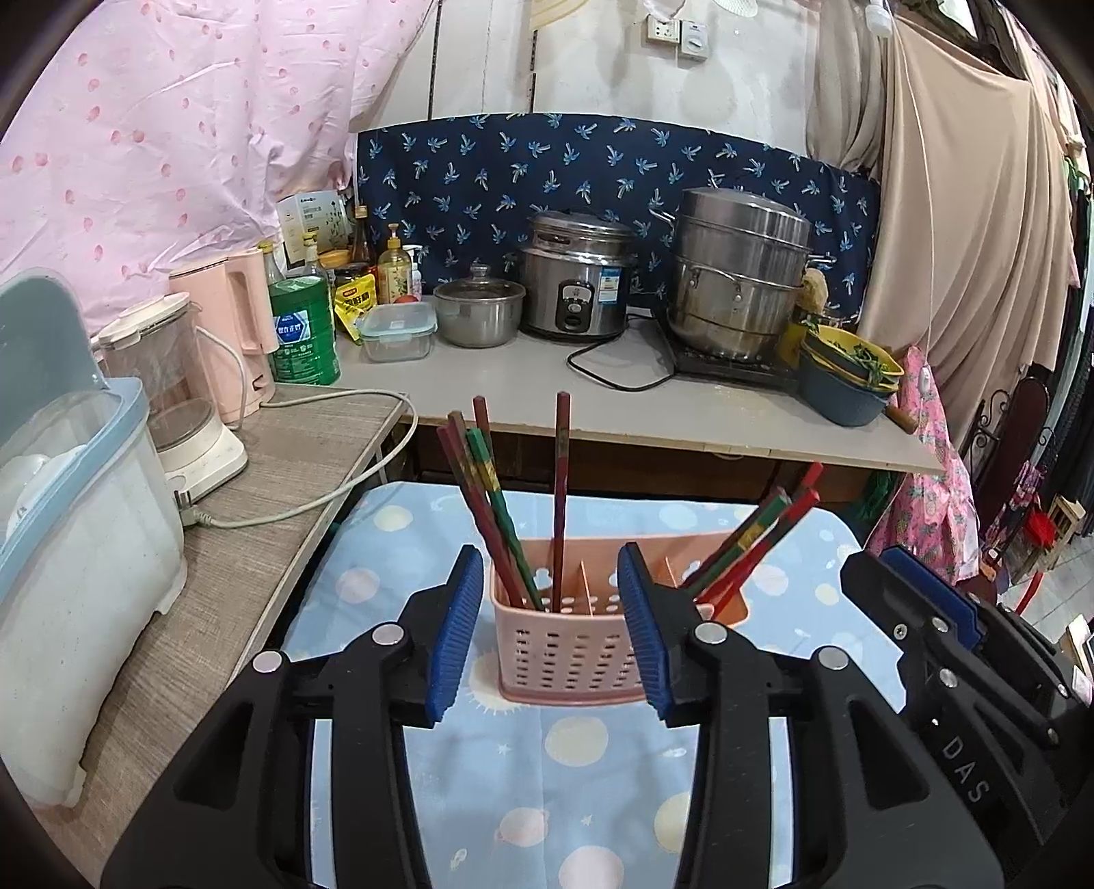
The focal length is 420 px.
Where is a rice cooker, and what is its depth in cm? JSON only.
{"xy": [579, 257], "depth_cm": 76.2}
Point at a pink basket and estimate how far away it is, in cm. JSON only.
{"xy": [571, 658], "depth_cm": 26.1}
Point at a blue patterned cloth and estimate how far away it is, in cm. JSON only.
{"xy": [526, 797], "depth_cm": 23.5}
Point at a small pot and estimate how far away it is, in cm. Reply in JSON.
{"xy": [480, 307], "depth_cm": 77.1}
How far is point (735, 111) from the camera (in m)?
0.817
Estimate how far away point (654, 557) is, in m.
0.295
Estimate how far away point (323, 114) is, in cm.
63.5
